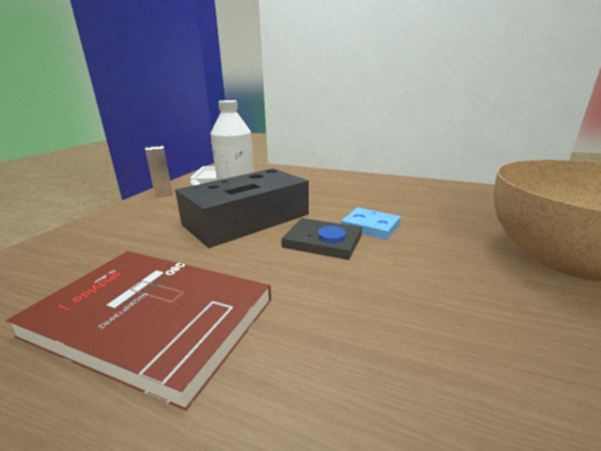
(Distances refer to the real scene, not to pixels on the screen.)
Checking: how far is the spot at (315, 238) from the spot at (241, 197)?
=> 0.115 metres
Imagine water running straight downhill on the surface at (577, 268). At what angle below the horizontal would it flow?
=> 46°
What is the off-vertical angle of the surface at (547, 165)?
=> 1°
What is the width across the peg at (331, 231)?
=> 0.036 metres
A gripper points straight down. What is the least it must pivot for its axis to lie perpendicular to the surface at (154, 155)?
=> 90°
